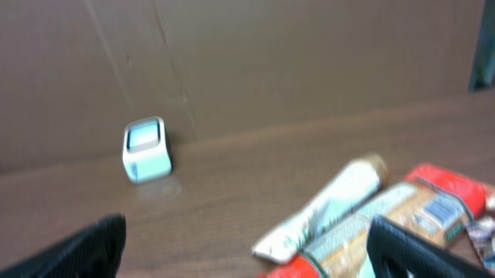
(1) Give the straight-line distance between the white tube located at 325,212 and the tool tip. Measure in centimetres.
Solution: 22.1
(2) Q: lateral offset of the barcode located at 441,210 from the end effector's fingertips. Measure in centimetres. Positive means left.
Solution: -21.2
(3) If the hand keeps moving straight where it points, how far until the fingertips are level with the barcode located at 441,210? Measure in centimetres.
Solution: 14.2
